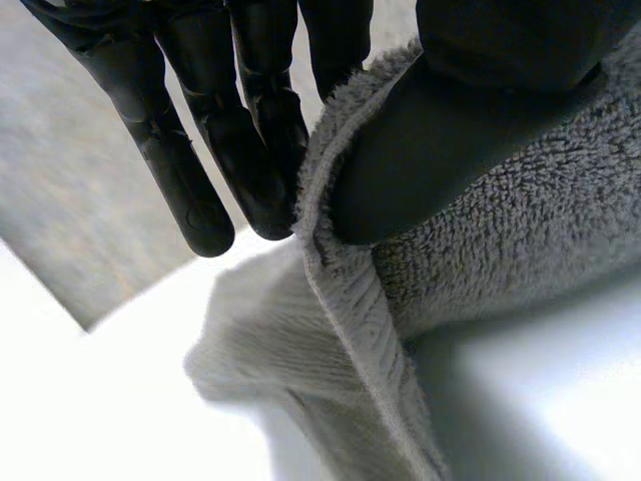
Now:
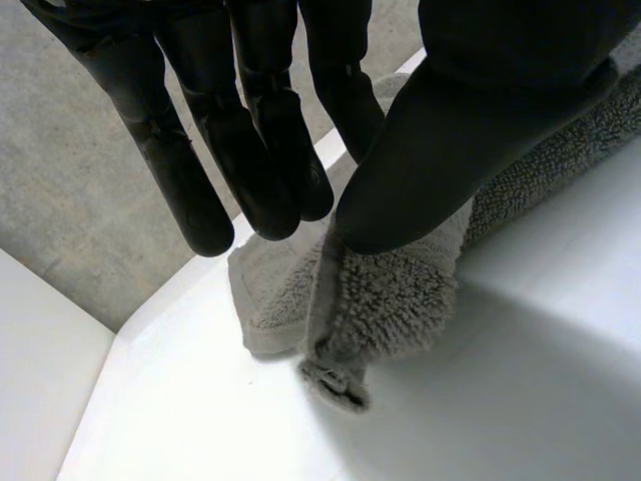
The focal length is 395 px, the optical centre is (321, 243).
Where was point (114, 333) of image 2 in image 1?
[85, 329]
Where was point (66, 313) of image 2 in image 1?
[41, 303]
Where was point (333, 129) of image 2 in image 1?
hidden
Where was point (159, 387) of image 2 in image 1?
[112, 403]
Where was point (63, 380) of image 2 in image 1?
[20, 374]
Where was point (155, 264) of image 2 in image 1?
[141, 268]
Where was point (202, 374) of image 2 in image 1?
[156, 400]
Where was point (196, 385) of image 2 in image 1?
[147, 411]
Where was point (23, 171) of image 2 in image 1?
[28, 157]
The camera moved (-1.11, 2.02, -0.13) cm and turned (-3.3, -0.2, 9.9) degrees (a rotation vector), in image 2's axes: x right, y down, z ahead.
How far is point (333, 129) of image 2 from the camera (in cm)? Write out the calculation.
Same point in image 1: hidden, so can't triangulate
Depth by eye ~ 66.8 cm
